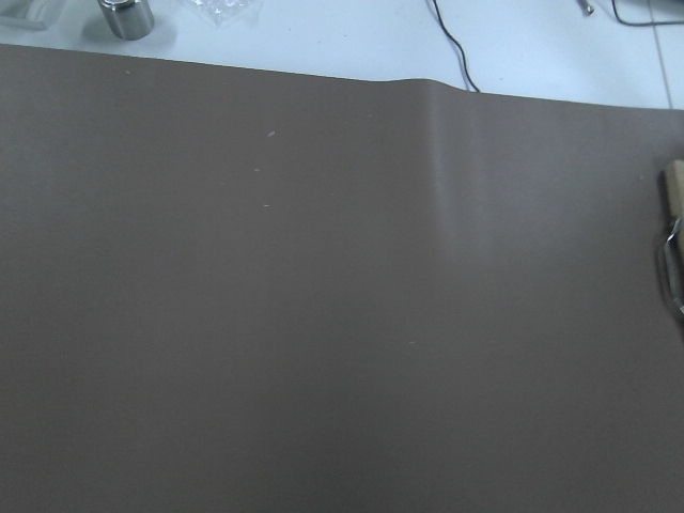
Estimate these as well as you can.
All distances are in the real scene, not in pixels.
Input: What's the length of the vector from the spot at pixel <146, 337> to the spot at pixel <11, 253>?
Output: 14.5 cm.
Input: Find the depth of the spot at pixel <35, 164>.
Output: 46.3 cm.
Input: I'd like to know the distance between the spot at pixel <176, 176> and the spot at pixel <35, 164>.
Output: 13.1 cm.
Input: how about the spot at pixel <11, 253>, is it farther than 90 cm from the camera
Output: No.
